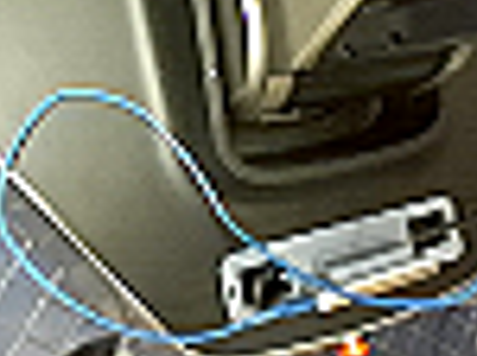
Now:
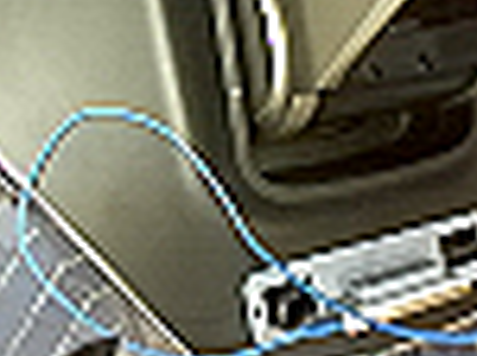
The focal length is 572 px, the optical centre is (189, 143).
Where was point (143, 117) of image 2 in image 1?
[118, 98]
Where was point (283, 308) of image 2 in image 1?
[258, 288]
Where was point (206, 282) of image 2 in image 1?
[183, 263]
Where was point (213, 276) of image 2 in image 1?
[188, 258]
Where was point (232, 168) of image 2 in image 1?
[206, 147]
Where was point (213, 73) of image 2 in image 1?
[189, 54]
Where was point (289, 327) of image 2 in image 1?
[263, 307]
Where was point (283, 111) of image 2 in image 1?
[257, 93]
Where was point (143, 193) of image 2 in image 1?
[120, 175]
